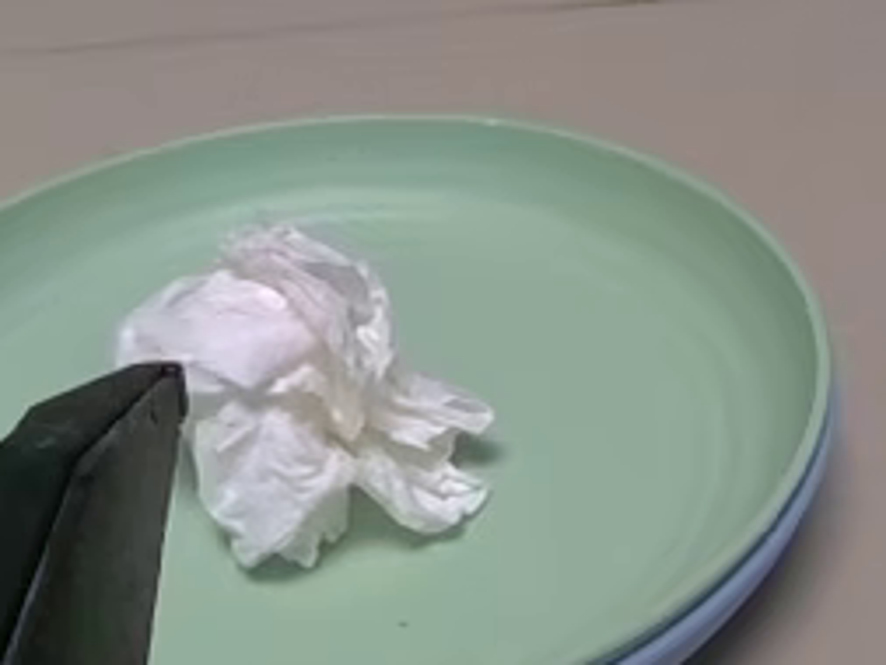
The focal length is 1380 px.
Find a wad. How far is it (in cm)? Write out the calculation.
Location: (302, 432)
Edges: (208, 271), (379, 506)
Size in the image = sqrt((379 - 208)^2 + (506 - 271)^2) = 291 px
True size ≈ 4.9 cm
Depth = focal length * true size / size in the image = 1380 * 4.9 / 291 = 23.2 cm
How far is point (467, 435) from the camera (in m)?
0.250
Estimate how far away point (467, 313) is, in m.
0.288
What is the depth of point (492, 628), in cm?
20.7
